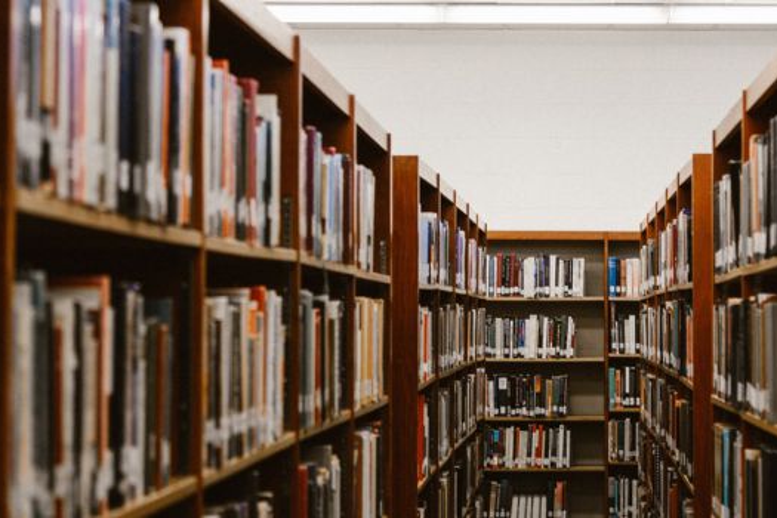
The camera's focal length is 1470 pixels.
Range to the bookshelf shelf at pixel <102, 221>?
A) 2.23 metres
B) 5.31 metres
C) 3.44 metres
A)
